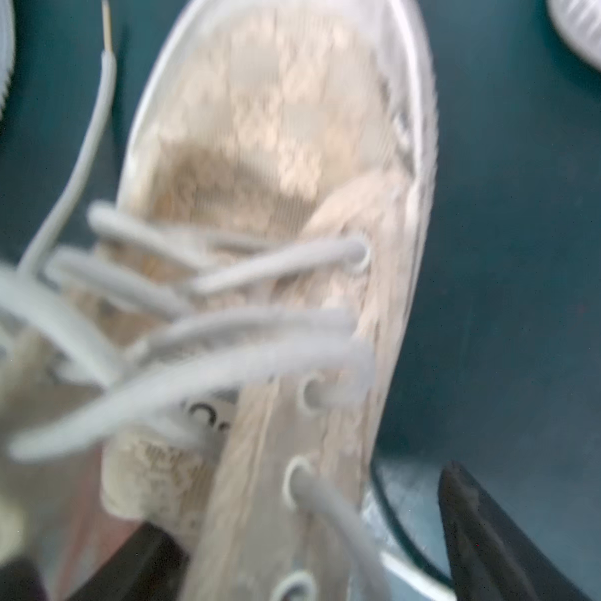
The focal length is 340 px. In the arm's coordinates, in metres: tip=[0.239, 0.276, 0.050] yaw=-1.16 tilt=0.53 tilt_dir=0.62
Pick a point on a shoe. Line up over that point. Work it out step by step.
Shoe: pixel (288, 218)
Spot straight below the gripper: (325, 438)
Offset right in the picture ≈ -0.008 m
Offset up in the picture ≈ 0.073 m
Picture right, in the arm's axes = (cos(yaw), sin(yaw)) = (cos(-1.16), sin(-1.16)) = (0.399, -0.917)
Picture up, in the arm's axes = (-sin(yaw), cos(yaw)) = (0.917, 0.399)
Move = offset right × picture right + offset up × picture up = -0.008 × (0.399, -0.917) + 0.073 × (0.917, 0.399) = (0.064, 0.036) m
New position = tip + move = (0.239, 0.276) + (0.064, 0.036) = (0.303, 0.312) m
Distance to move = √(0.064² + 0.036²) = 0.073 m
Already lined up (within 0.02 m)? 0.073 ≥ 0.02, so no
